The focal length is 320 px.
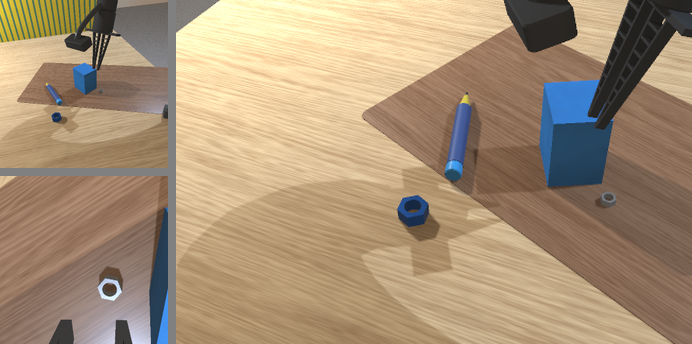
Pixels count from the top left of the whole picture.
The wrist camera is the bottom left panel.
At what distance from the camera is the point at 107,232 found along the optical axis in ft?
0.62

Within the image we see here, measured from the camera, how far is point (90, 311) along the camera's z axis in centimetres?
20.5

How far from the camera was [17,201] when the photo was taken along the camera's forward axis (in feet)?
0.64

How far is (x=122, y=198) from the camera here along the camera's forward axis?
18.1cm

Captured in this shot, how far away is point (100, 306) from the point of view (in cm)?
20.2

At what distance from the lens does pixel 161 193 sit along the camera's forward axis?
177 millimetres

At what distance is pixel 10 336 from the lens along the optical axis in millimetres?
220
